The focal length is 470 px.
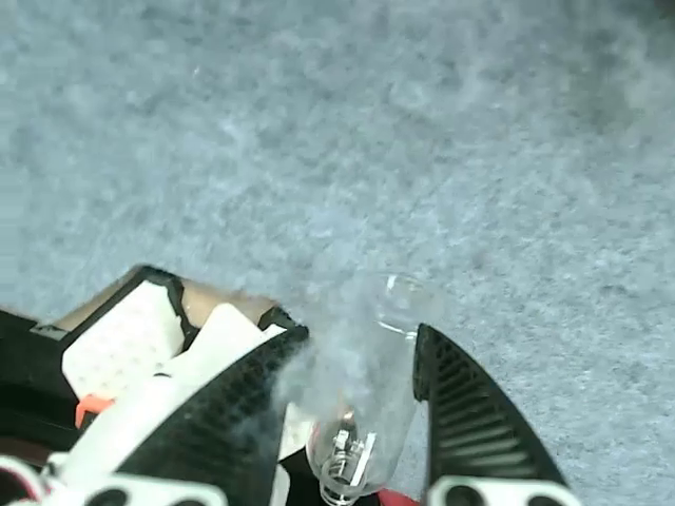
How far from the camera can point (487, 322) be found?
1.221 ft

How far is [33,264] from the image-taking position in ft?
1.163

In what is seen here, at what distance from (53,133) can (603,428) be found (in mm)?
482

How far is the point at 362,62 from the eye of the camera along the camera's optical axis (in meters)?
0.377

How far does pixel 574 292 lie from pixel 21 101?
44.4 cm

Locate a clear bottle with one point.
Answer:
(364,391)

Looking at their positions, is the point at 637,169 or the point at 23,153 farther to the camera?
the point at 637,169

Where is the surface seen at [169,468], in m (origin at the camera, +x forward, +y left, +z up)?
(0.080, 0.030, -0.036)

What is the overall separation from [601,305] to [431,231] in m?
0.148

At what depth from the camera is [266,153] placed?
37.0cm

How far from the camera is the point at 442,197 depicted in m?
0.375

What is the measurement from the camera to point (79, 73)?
0.359m

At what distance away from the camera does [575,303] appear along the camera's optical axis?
379mm

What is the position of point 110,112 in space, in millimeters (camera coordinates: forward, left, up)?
(360, 181, 106)

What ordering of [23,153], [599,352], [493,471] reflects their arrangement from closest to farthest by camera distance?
[493,471] < [23,153] < [599,352]

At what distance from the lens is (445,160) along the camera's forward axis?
0.377 metres

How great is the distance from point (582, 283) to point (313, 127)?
0.246 metres

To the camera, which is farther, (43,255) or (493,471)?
(43,255)
